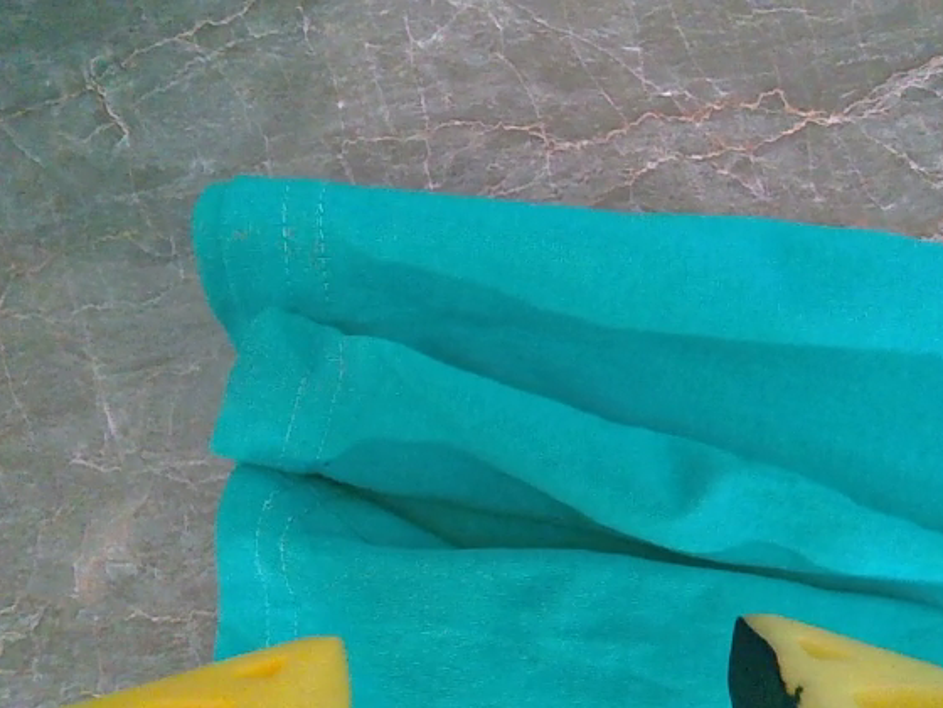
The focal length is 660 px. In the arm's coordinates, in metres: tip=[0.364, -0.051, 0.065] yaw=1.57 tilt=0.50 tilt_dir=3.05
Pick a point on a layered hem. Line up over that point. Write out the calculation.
Layered hem: at (554, 506)
Where the gripper would land: (529, 589)
Error right in the image ≈ 0.005 m
Error up in the image ≈ 0.016 m
Image right, in the arm's axes = (cos(yaw), sin(yaw)) = (cos(1.57), sin(1.57)) = (0.001, 1.000)
Image up, in the arm's axes = (-sin(yaw), cos(yaw)) = (-1.000, 0.001)
Move = error right * image right + error up * image up = 0.005 * (0.001, 1.000) + 0.016 * (-1.000, 0.001) = (-0.016, 0.005) m
Goal = tip + move = (0.364, -0.051) + (-0.016, 0.005) = (0.348, -0.046) m
Distance to move = sqrt((-0.016)^2 + 0.005^2) = 0.017 m
Lined up already (within 0.02 m)? 0.017 < 0.02, so yes
